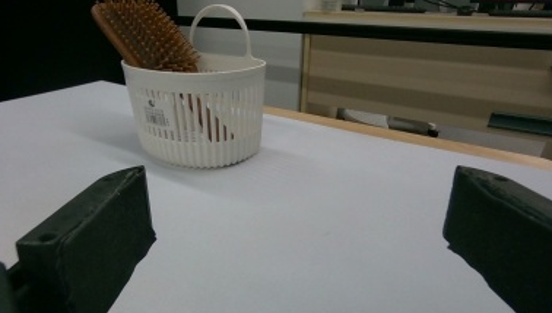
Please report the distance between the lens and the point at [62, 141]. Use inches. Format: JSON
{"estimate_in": 15}
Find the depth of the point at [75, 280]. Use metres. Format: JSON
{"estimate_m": 0.06}
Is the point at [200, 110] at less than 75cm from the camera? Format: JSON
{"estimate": true}
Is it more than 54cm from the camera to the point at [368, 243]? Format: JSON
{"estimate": false}
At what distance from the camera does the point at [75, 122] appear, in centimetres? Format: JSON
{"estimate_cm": 45}
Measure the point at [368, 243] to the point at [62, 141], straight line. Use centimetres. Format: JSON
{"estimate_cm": 38}
